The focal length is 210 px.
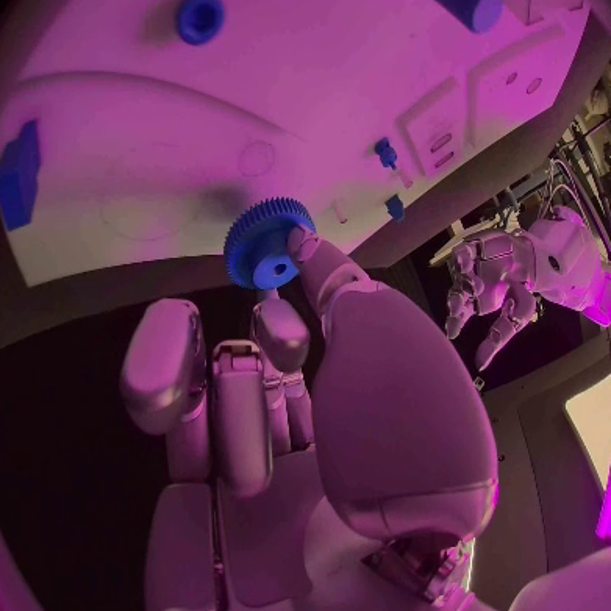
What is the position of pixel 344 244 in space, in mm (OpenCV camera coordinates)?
(59, -75, 313)

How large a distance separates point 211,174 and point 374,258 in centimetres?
46.0

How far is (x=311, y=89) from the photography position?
83 mm

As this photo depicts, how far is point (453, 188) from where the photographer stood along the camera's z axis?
0.947 feet

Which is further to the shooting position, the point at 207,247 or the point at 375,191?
the point at 375,191

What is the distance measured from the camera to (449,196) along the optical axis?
12.46 inches

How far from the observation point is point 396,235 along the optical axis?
1.334ft

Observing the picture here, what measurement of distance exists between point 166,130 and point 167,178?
0.025m

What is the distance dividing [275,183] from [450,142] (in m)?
0.171

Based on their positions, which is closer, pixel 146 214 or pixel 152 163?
pixel 152 163

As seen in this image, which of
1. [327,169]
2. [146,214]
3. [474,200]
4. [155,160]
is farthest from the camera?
[474,200]

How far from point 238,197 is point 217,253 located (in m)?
0.060

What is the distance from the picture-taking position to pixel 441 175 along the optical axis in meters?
0.230

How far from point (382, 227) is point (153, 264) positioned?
1.040ft

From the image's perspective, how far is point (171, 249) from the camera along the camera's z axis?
5.55 inches

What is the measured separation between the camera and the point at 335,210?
202mm

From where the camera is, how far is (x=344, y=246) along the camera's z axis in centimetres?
31.7

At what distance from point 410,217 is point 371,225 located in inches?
4.32

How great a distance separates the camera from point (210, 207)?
0.425ft

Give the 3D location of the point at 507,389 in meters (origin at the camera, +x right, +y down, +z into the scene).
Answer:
(2.434, 0.779, 1.724)

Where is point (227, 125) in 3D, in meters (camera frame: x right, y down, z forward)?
(-0.040, -0.072, 0.088)

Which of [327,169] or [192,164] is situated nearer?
[192,164]

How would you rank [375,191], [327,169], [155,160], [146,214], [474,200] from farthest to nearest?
[474,200], [375,191], [327,169], [146,214], [155,160]
